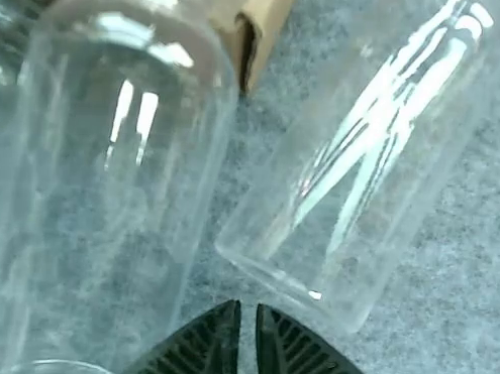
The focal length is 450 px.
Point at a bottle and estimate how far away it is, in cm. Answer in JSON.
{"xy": [129, 89], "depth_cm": 13.4}
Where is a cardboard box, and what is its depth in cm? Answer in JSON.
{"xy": [247, 33], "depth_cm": 10.9}
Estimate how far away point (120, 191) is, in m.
0.13
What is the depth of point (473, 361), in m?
0.14
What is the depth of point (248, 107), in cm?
13.8
